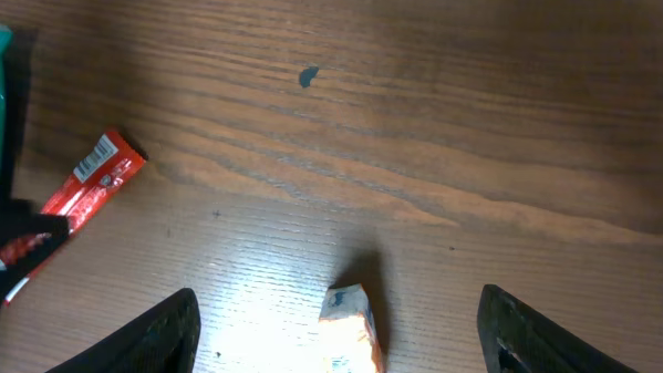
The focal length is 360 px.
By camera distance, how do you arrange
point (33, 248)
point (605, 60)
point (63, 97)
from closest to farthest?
point (33, 248)
point (605, 60)
point (63, 97)

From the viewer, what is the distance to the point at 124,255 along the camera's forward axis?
256mm

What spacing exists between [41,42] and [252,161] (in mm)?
176

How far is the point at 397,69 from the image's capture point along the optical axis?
23.4 cm

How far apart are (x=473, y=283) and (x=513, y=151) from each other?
0.090 metres

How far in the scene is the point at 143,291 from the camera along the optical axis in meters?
0.256

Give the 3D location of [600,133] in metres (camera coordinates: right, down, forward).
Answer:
(0.170, -0.034, 0.224)

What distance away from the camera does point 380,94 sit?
23.6 centimetres

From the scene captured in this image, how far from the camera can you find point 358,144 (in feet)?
0.782

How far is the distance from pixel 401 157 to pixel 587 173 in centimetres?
11.8

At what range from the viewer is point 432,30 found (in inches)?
9.10

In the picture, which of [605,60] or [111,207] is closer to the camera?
[605,60]

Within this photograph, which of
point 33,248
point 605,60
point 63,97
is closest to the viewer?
point 33,248

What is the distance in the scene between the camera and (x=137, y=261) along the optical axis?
255mm

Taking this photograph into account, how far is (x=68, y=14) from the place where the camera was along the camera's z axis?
253 mm

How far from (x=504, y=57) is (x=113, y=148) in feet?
0.873

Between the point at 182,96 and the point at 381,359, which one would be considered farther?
the point at 182,96

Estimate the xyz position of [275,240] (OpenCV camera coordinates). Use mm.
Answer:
(-38, 37, 246)

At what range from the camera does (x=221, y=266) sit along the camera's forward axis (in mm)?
250

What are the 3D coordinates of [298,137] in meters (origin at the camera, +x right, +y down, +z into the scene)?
(-0.022, -0.033, 0.242)

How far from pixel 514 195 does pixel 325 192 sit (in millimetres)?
122

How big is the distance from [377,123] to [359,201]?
0.053 metres

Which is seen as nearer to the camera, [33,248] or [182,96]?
[33,248]
